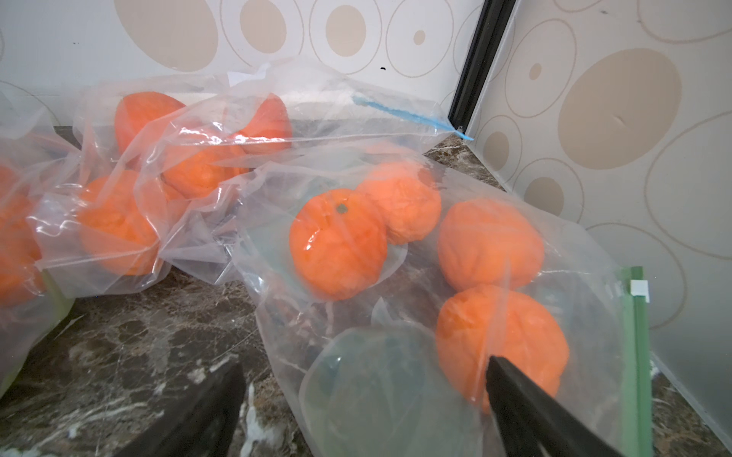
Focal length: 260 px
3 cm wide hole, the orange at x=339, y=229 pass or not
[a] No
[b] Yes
[a]
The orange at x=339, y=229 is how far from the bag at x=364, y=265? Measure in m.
0.027 m
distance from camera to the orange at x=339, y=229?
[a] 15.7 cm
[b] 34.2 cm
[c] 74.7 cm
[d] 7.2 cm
[a]
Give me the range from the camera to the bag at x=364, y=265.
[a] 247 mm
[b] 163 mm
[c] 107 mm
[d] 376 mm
[b]
